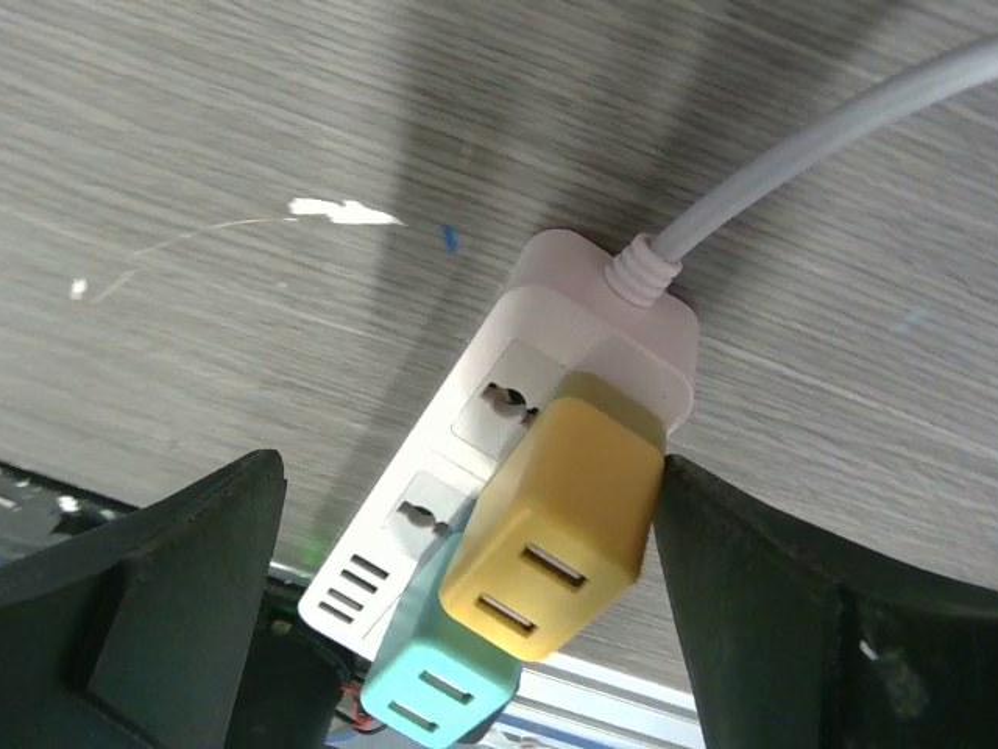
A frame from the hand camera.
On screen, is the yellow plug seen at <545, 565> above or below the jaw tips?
below
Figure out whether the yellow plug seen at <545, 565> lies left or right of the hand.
right
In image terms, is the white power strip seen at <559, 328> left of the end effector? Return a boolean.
false
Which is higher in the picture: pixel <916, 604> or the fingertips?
the fingertips
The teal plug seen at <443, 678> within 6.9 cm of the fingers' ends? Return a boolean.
true
